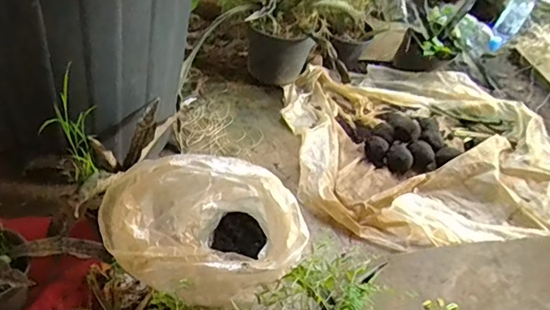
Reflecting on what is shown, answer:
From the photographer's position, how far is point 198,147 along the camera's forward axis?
41.75 inches

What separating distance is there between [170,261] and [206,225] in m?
0.18

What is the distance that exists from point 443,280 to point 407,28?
0.77 m

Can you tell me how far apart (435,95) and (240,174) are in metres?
0.89

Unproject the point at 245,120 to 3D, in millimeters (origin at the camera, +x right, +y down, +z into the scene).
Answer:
(-79, -81, 1168)

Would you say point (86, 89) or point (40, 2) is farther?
point (86, 89)

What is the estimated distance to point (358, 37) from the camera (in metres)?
1.38

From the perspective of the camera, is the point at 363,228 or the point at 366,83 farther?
the point at 366,83

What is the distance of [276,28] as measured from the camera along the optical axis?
1204 mm

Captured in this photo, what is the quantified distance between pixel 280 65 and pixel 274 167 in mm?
305

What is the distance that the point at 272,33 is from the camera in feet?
3.93

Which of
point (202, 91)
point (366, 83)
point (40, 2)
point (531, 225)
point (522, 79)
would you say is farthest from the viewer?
point (522, 79)

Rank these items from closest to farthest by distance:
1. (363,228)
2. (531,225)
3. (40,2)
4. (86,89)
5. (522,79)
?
(40,2) → (86,89) → (363,228) → (531,225) → (522,79)

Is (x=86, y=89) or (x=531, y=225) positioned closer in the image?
(x=86, y=89)

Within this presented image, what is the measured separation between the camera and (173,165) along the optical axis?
59.4 cm

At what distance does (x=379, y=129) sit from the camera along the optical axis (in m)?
1.19

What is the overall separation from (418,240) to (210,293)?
0.48m

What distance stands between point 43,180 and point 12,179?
6.3cm

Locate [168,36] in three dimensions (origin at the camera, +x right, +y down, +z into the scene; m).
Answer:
(-0.185, -0.199, 0.814)

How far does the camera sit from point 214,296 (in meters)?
0.62

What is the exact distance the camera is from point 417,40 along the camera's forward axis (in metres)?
1.37

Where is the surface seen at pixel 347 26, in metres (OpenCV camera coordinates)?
(0.176, -0.333, 1.373)

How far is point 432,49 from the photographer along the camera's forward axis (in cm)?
137.8
